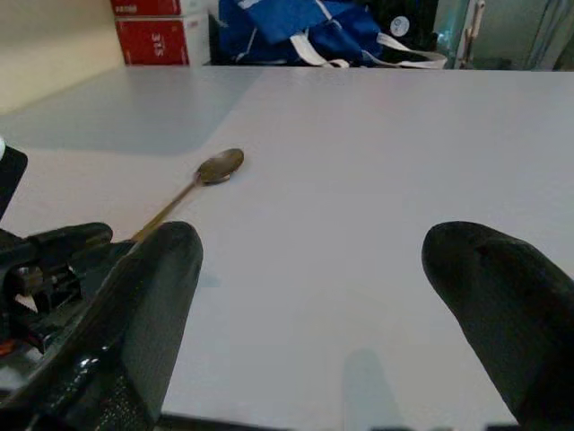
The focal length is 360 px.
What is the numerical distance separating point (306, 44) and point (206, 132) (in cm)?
43.3

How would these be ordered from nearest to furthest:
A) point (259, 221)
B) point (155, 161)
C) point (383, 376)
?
point (383, 376) < point (259, 221) < point (155, 161)

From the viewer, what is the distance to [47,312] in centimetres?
17.8

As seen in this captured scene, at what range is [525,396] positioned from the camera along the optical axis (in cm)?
7.0

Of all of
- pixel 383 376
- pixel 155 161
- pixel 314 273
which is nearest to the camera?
pixel 383 376

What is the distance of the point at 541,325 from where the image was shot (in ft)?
0.210

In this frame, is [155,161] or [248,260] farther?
[155,161]

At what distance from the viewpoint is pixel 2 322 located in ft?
0.559

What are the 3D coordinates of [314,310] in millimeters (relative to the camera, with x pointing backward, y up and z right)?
(-201, -54, 14)

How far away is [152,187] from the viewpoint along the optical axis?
32.4cm

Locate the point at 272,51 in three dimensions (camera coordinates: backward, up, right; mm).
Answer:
(-766, 340, -34)

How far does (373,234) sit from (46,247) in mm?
197

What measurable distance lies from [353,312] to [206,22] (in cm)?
80.4

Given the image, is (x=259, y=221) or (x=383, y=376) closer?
(x=383, y=376)

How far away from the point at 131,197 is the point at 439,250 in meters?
0.277

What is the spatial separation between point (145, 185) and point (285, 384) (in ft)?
0.757

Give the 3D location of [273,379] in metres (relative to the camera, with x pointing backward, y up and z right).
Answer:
(-0.168, -0.077, -0.007)

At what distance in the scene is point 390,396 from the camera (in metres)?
0.159

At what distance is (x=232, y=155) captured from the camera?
1.194 feet

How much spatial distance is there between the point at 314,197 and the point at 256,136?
0.147m

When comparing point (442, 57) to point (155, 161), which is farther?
point (442, 57)

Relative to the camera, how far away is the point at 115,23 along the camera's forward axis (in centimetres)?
74.2

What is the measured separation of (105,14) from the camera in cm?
72.0
